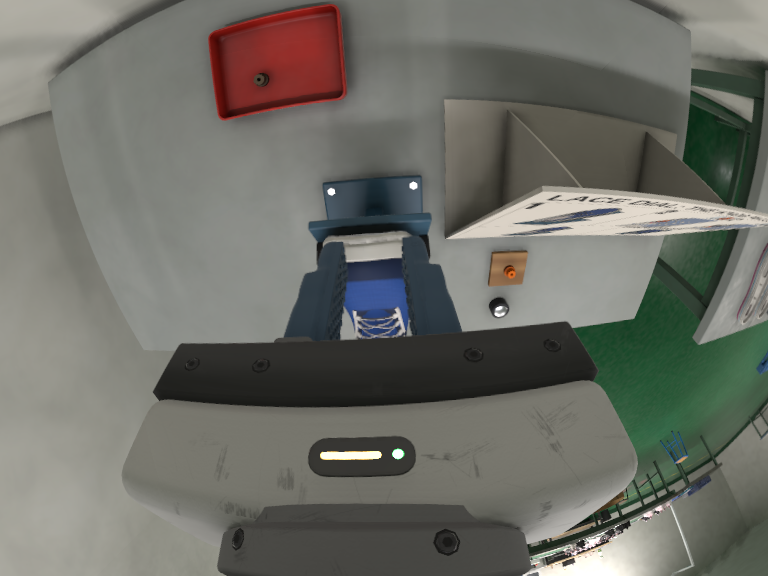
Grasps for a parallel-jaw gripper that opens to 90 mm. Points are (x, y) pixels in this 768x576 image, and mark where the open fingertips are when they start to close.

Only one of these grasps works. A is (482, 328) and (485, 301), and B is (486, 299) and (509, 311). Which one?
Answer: B

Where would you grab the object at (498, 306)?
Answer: [[484, 312], [511, 298]]

